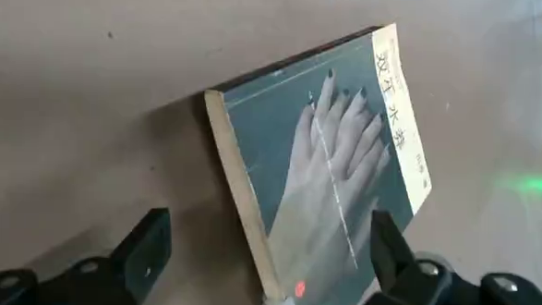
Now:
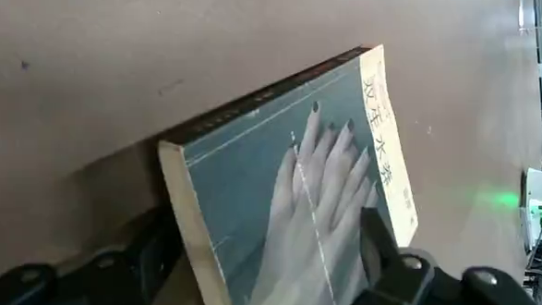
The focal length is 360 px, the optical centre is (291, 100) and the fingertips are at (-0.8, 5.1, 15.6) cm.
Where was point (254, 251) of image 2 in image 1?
[278, 181]
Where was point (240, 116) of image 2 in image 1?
[267, 74]
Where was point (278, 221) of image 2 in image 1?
[298, 161]
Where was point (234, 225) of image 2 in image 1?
[262, 158]
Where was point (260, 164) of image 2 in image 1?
[283, 115]
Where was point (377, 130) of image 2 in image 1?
[390, 100]
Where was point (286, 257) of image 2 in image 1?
[305, 191]
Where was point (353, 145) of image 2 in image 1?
[366, 110]
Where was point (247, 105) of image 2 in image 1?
[273, 67]
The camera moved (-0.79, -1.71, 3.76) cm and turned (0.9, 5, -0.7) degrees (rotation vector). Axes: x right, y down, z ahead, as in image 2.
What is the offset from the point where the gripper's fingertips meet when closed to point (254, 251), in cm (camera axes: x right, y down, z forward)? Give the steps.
In image 1: (278, 181)
Lens distortion: small
Without the rotation = (278, 181) rotated by (-0.9, -5, 0.7) degrees = (245, 187)
Disparity in y = 187 − 251 = -64 px
Pixels from centre = 187 − 100 = 87 px
Depth = (focal length × move down − pixels from centre × move ahead) ÷ disparity = (360 × (-1.71) − 87 × 3.76) ÷ (-64) = (-615.6 − 327.12) ÷ (-64) = -942.72 ÷ (-64) = 14.7 cm
Right of the camera = (x − centre x) × depth ÷ focal length = (254 − 291) × 14.7 ÷ 360 = -1.5 cm
Down from the camera = (y − centre y) × depth ÷ focal length = (251 − 100) × 14.7 ÷ 360 = 6.2 cm
Offset = (right, down, depth) − fingertips = (-1.5, 6.2, 14.7) − (-0.8, 5.1, 15.6) = (-0.7, 1.1, -0.9) cm
Is that point where the fingertips would close? maybe
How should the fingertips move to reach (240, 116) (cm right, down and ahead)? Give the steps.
In image 1: (267, 74)
Lens distortion: small
Without the rotation = (267, 74) rotated by (-0.9, -5, 0.7) degrees = (236, 79)
Disparity in y = 79 − 116 = -37 px
Pixels from centre = 79 − 100 = -21 px
Depth = (focal length × move down − pixels from centre × move ahead) ÷ disparity = (360 × (-1.71) − (-21) × 3.76) ÷ (-37) = (-615.6 − (-78.96)) ÷ (-37) = -536.64 ÷ (-37) = 14.5 cm
Right of the camera = (x − centre x) × depth ÷ focal length = (240 − 291) × 14.5 ÷ 360 = -2.1 cm
Down from the camera = (y − centre y) × depth ÷ focal length = (116 − 100) × 14.5 ÷ 360 = 0.6 cm
Offset = (right, down, depth) − fingertips = (-2.1, 0.6, 14.5) − (-0.8, 5.1, 15.6) = (-1.3, -4.5, -1.1) cm
Is that point where the fingertips would close? no
